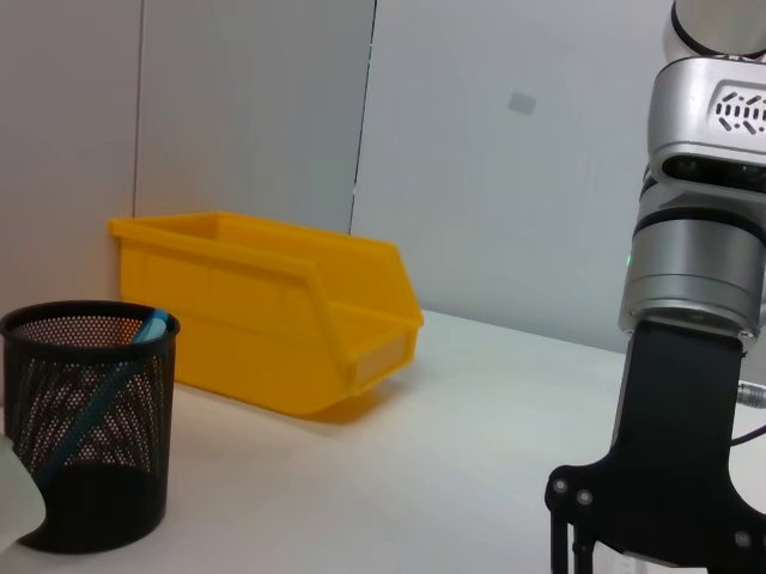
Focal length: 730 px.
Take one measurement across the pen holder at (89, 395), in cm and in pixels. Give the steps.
True size ~ 12.8 cm
Opposite edges: (89, 301), (89, 551)
Apparent size = 551 - 301 = 250 px
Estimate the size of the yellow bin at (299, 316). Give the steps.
True size ~ 23.5 cm
Opposite edges: (121, 287), (414, 342)
Apparent size = sqrt((414 - 121)**2 + (342 - 287)**2) = 298 px
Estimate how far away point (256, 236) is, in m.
0.654
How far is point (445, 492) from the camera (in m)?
0.454
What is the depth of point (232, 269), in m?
0.519
